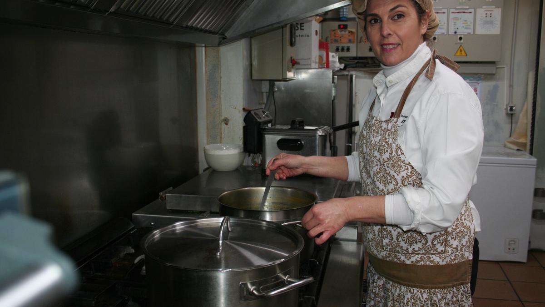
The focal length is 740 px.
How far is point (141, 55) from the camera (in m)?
2.675
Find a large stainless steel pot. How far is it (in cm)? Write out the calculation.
Pixel: (223, 264)
Opposite edges: (146, 264), (298, 264)
Apparent span = 298 - 146 = 152 px
Real span ~ 35.9 cm
Distance = focal length * real span / apparent span = 740 * 35.9 / 152 = 174.8 cm
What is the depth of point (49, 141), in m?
2.149
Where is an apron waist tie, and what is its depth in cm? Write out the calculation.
Pixel: (423, 273)
Opposite edges: (373, 268), (470, 277)
Apparent span = sqrt((470 - 373)**2 + (277 - 268)**2) = 97 px
Real span ~ 28.1 cm
Distance = focal length * real span / apparent span = 740 * 28.1 / 97 = 214.4 cm
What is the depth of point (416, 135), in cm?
202.4
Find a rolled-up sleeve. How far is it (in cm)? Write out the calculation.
Pixel: (444, 162)
Opposite edges: (424, 232), (463, 94)
Apparent span = sqrt((463 - 424)**2 + (232 - 94)**2) = 143 px
Real span ~ 37.0 cm
Distance = focal length * real span / apparent span = 740 * 37.0 / 143 = 191.5 cm
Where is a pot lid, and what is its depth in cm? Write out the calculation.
Pixel: (232, 244)
Opposite edges: (142, 245), (302, 243)
Apparent span = sqrt((302 - 142)**2 + (245 - 243)**2) = 160 px
Real span ~ 40.0 cm
Distance = focal length * real span / apparent span = 740 * 40.0 / 160 = 185.0 cm
